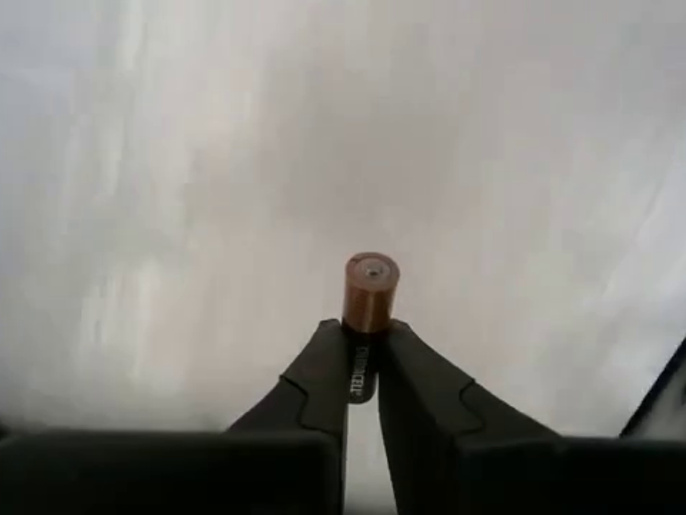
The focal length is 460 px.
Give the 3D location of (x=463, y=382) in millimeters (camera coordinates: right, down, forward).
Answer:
(19, 20, 75)

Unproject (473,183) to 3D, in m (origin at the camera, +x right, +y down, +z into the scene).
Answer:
(0.047, -0.027, 0.174)

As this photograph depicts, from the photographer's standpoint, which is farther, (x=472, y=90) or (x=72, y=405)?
(x=72, y=405)

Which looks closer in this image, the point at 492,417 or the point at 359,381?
the point at 492,417

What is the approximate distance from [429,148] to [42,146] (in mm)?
138

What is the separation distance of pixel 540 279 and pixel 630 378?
0.068 m

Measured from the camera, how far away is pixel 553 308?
196mm

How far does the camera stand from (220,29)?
0.488 ft

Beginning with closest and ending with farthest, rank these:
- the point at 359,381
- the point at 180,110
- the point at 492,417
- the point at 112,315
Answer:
the point at 492,417 → the point at 359,381 → the point at 180,110 → the point at 112,315

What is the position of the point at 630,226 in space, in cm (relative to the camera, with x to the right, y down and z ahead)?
(10.9, -1.2, 18.6)

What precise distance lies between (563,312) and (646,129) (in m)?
0.074

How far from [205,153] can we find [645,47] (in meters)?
0.153

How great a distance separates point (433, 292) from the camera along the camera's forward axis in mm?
189

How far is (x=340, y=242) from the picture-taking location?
0.178 m

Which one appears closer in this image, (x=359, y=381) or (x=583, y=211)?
(x=359, y=381)

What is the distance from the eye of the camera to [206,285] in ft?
0.590

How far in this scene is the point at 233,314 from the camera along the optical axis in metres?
0.185

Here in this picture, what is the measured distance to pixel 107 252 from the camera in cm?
17.2

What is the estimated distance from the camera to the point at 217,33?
0.489 ft

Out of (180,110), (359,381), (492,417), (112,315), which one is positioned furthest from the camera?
(112,315)

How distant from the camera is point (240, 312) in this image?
185mm

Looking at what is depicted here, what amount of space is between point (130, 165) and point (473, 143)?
0.123m

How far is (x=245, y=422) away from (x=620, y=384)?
8.09 inches
